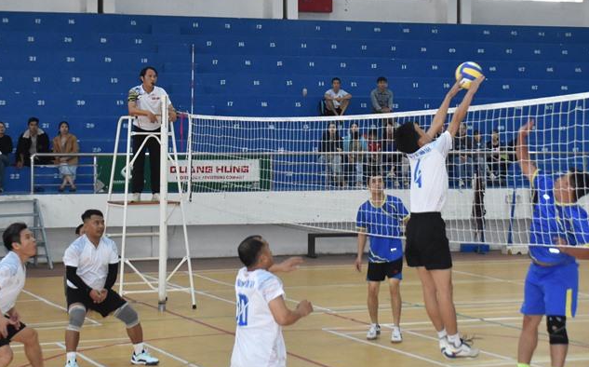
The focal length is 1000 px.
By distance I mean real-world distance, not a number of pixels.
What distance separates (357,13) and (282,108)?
18.9ft

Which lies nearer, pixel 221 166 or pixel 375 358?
pixel 375 358

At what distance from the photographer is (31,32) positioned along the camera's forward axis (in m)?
24.5

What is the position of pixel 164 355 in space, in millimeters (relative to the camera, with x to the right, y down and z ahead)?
(-1399, 1844, 10897)

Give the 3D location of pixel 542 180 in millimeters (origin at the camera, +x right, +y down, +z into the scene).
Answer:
(2098, -27, 8457)

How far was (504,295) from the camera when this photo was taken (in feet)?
52.0

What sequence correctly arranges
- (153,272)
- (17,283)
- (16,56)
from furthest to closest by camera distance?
1. (16,56)
2. (153,272)
3. (17,283)

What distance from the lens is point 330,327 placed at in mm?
12738

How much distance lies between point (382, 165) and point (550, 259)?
9950 millimetres

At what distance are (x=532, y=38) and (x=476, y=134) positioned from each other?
8386 mm

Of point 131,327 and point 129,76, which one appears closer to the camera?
point 131,327

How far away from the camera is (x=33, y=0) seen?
2621cm

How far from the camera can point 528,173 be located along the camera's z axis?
8.28 metres

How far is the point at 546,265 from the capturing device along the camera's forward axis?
326 inches

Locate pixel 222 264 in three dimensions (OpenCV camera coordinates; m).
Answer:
(-1.47, 1.65, 20.72)

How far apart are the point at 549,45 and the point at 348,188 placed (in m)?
12.1

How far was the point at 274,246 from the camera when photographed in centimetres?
2205

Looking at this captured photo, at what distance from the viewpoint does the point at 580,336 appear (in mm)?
12086

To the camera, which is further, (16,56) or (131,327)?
(16,56)

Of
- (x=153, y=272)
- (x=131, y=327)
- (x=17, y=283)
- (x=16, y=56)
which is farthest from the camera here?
(x=16, y=56)

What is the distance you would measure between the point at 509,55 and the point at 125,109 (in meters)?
10.8

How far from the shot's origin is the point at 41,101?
75.3 feet

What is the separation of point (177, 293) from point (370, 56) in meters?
12.4
